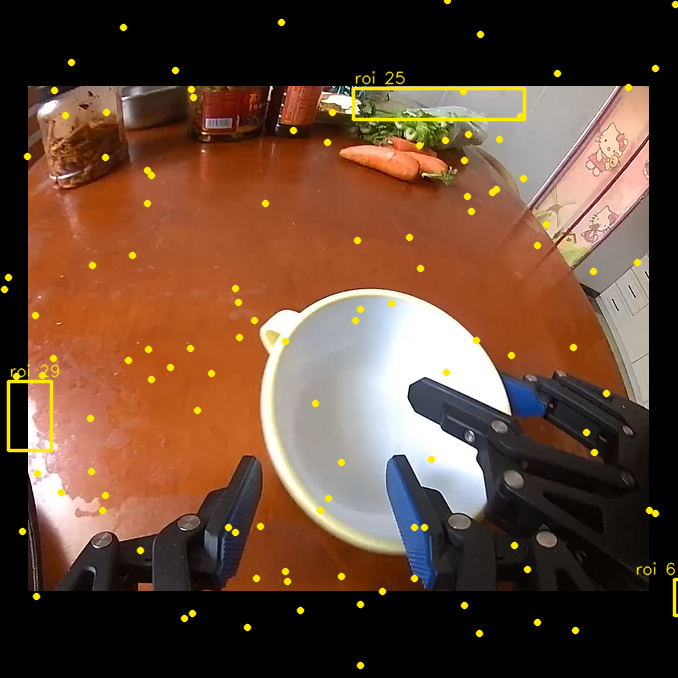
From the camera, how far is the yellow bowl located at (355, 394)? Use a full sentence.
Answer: The distance from the camera to the yellow bowl located at (355, 394) is 14.8 cm.
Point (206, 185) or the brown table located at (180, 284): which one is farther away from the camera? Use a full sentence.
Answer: Of point (206, 185) and the brown table located at (180, 284), the more remote from the camera is point (206, 185).
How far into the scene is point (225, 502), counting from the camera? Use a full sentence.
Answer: In this image, the depth of point (225, 502) is roughly 7.9 cm.
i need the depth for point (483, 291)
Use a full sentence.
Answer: In this image, the depth of point (483, 291) is roughly 25.3 cm.
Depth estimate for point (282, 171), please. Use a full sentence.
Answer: The distance between the lens and point (282, 171) is 27.2 cm.
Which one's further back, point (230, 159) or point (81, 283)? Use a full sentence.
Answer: Between point (230, 159) and point (81, 283), the more distant from the lens is point (230, 159).
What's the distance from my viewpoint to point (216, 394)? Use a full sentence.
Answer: As far as I can tell, point (216, 394) is 14.3 cm from the camera.
